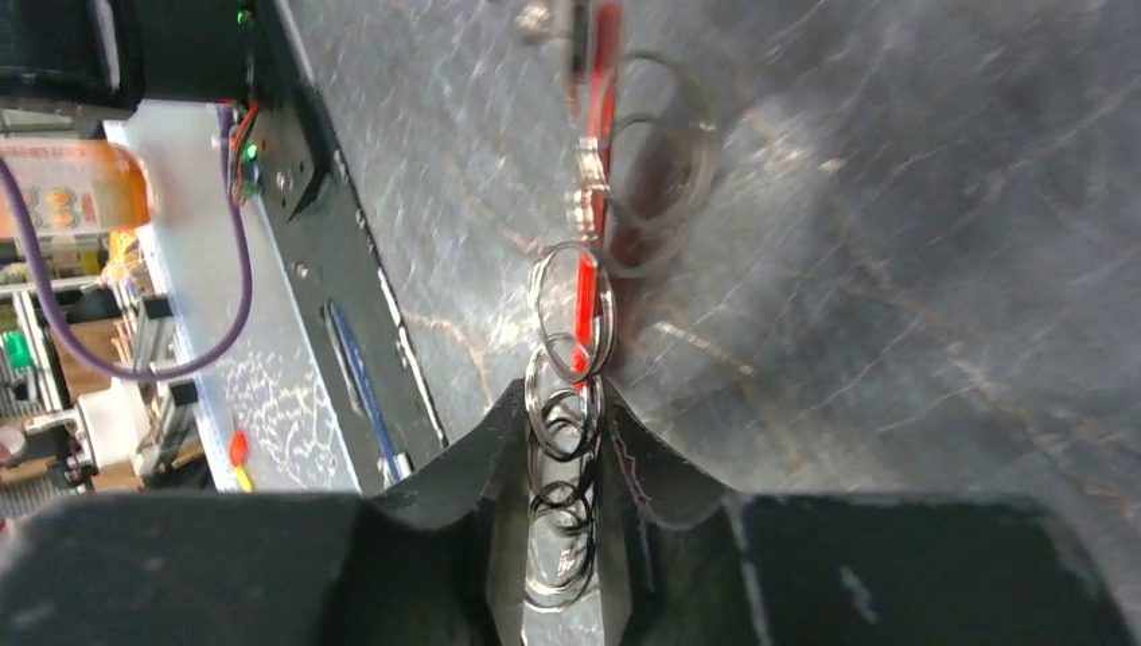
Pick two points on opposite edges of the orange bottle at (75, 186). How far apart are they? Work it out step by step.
Actual span: about 9.5 cm
Opposite edges: (75, 140), (75, 233)
Span in pixels = 233 - 140 = 93 px
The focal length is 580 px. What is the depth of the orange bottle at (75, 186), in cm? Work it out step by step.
Distance from the camera = focal length * actual span / span in pixels = 580 * 9.5 / 93 = 59.2 cm
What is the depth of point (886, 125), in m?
0.12
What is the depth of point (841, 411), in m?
0.14
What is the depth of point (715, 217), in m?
0.16
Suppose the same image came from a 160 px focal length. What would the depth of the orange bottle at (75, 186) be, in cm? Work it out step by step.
Distance from the camera = focal length * actual span / span in pixels = 160 * 9.5 / 93 = 16.3 cm
